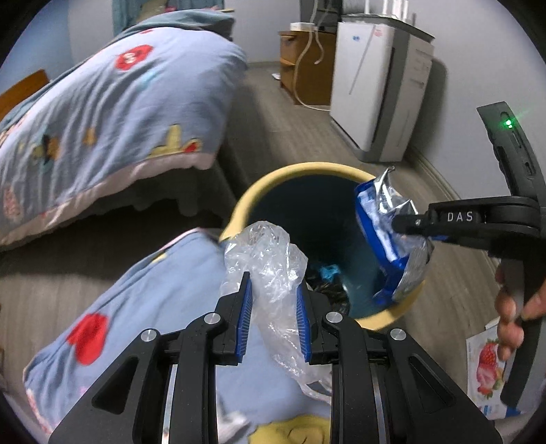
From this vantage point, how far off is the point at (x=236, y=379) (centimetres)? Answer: Approximately 16.7 cm
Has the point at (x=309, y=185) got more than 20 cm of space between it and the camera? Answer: Yep
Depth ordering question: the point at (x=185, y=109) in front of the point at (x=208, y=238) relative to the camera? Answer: Yep
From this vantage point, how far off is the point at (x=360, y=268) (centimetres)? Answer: Approximately 40.5 cm
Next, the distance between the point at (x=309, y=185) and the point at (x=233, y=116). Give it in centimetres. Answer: Approximately 95.3 cm
